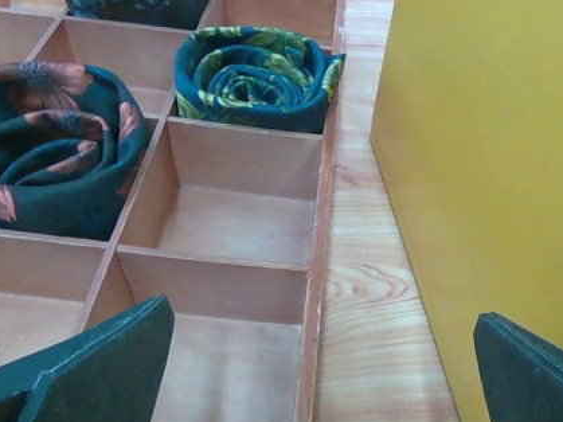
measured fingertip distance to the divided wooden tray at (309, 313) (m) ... 0.06
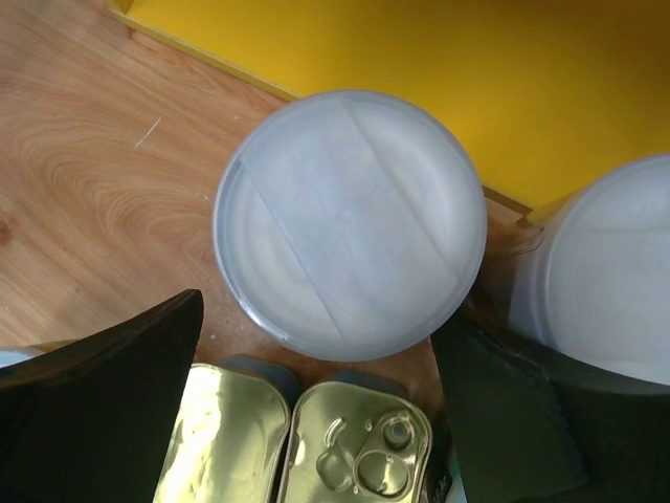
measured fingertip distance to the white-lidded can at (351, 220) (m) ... 0.06
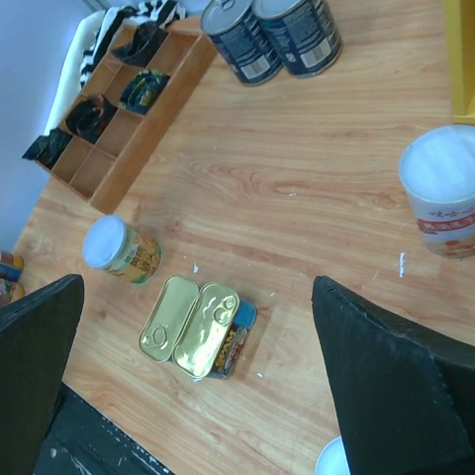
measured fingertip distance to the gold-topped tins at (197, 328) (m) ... 0.29
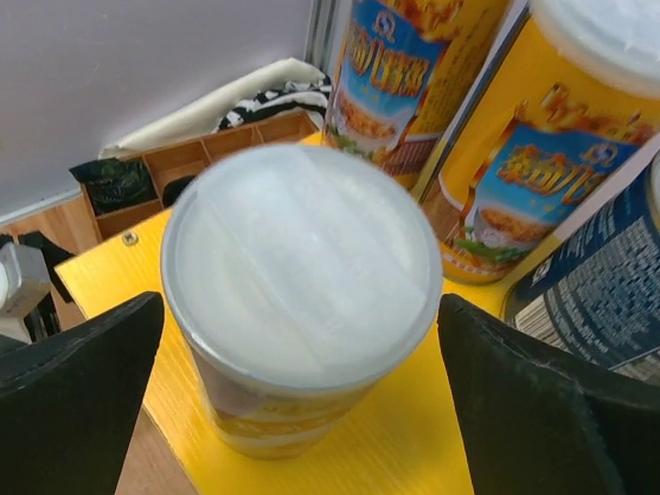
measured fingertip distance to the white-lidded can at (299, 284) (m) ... 0.05
